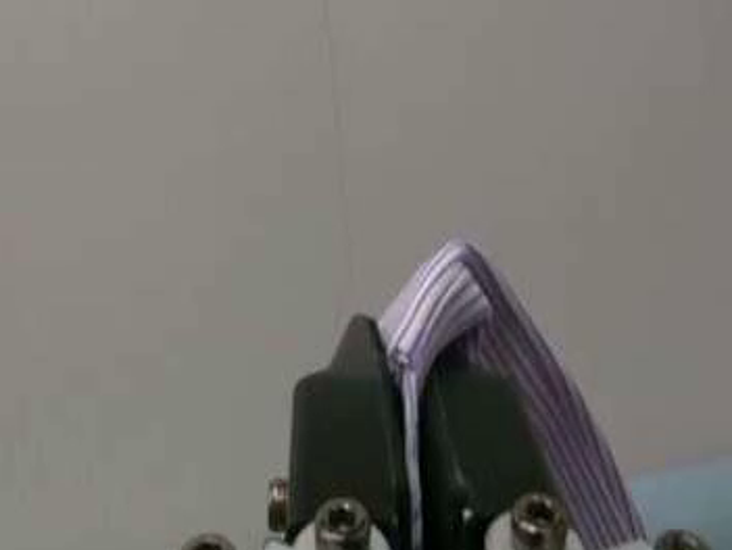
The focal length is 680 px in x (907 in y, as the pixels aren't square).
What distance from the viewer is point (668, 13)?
90.2 cm

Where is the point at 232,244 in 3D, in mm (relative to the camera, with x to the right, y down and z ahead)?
(-150, -24, 757)

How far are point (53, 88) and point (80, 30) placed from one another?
0.189 feet

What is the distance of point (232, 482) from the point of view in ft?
2.381

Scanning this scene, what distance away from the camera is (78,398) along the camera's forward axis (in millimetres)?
699

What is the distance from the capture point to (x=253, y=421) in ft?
2.420

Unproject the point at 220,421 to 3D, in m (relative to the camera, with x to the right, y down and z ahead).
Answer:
(-0.162, 0.122, 0.730)

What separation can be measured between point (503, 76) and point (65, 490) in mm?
619

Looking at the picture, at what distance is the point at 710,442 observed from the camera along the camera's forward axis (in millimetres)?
851

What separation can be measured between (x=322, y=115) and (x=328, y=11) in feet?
0.307

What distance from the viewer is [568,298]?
0.834 metres

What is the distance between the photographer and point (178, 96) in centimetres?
76.4

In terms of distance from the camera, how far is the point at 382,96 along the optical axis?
0.817m

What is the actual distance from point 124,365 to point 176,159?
0.181 meters

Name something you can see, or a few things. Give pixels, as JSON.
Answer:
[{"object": "shirt", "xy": [499, 365]}]
